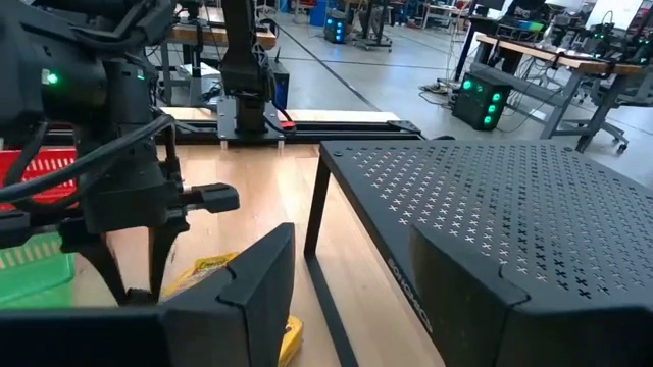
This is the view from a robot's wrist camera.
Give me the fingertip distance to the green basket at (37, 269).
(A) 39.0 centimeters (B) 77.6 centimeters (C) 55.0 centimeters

A

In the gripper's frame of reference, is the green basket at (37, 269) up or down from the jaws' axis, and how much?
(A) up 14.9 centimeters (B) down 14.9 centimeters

B

